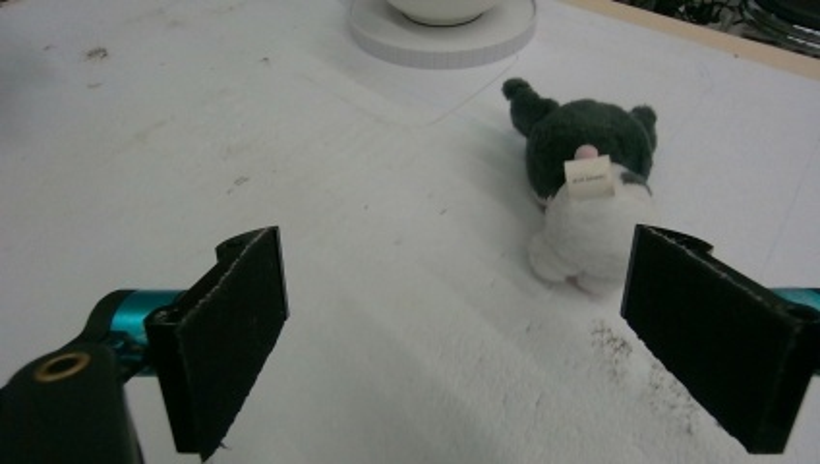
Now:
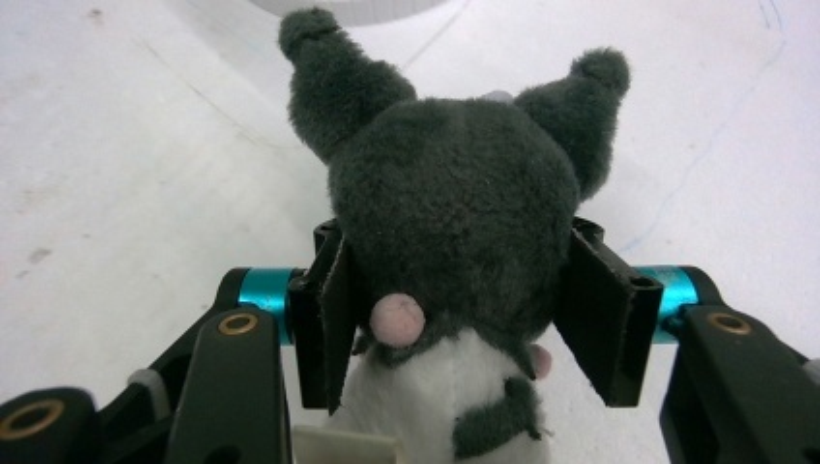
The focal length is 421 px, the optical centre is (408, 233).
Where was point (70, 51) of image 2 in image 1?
[249, 78]
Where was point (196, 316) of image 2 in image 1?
[361, 210]
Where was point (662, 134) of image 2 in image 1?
hidden
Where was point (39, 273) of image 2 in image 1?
[242, 190]
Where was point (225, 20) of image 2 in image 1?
[356, 64]
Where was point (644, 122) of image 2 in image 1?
hidden
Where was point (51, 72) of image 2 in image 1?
[237, 88]
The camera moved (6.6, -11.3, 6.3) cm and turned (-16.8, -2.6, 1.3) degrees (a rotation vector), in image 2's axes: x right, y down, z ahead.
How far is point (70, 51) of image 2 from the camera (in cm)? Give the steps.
Match in image 1: (249, 78)
Lens distortion: small
With the camera's turn undone = (249, 78) rotated by (16.8, 2.6, -1.3) degrees = (240, -75)
Shift in x = 240 - 70 = 170 px
Pixels from centre = 240 - 408 = -168 px
Depth = (focal length × move right - pixels from centre × move ahead) / shift = (421 × 6.6 - (-168) × 6.3) / 170 = (2778.6 - (-1058.4)) / 170 = 3837 / 170 = 22.6 cm
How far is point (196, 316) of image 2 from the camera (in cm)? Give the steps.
Match in image 1: (361, 210)
Lens distortion: small
With the camera's turn undone = (361, 210) rotated by (16.8, 2.6, -1.3) degrees = (376, 82)
Shift in y = 82 - 316 = -234 px
Pixels from centre = 82 - 233 = -151 px
Depth = (focal length × move down - pixels from centre × move ahead) / shift = (421 × (-11.3) - (-151) × 6.3) / (-234) = (-4757.3 - (-951.3)) / (-234) = -3806 / (-234) = 16.3 cm
